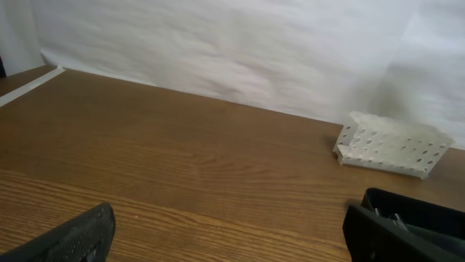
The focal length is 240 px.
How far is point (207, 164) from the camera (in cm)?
39.7
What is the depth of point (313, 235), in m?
0.31
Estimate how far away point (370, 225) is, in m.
0.08
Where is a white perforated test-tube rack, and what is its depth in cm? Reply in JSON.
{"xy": [385, 144], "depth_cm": 43.9}
